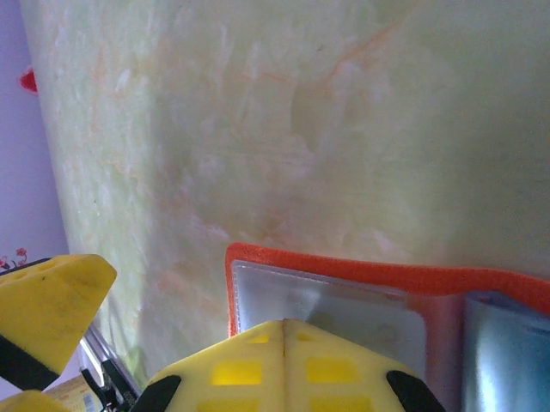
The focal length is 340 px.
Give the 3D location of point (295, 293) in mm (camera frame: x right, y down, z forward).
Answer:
(6, 30, 116)

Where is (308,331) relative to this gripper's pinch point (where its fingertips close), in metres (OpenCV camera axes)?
(0.006, -0.006, -0.011)

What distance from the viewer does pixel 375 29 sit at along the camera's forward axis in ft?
0.27

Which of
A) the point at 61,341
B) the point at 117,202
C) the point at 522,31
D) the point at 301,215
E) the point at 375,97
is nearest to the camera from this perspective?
the point at 522,31

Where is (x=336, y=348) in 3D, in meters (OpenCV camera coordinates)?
(0.013, 0.031, 0.073)

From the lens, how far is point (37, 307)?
15.6cm

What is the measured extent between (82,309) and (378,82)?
16.7 cm

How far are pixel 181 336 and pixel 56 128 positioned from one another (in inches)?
11.84

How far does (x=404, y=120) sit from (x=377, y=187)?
0.061ft

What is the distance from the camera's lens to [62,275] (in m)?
0.16

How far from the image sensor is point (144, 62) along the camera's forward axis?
17.8 cm

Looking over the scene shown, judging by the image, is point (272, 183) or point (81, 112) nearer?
point (272, 183)

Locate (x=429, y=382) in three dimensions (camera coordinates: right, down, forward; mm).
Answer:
(38, 44, 83)

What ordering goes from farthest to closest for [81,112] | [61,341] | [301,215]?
[81,112]
[61,341]
[301,215]

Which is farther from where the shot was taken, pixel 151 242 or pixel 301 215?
pixel 151 242

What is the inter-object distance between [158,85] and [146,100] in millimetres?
18

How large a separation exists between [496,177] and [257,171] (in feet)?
0.26

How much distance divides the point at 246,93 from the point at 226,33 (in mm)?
24

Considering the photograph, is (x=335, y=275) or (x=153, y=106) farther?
(x=153, y=106)

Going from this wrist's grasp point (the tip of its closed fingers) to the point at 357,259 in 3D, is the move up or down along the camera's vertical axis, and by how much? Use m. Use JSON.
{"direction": "up", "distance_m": 0.021}

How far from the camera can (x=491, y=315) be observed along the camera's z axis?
0.07 m

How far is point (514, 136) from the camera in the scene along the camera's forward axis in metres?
0.07

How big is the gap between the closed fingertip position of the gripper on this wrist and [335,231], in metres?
0.04

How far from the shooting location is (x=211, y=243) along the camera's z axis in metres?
0.16

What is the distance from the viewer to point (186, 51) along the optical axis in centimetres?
14.6

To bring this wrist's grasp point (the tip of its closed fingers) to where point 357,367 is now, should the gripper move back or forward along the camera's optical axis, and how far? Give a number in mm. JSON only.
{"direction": "back", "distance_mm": 26}

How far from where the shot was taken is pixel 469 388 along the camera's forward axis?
7.5 centimetres
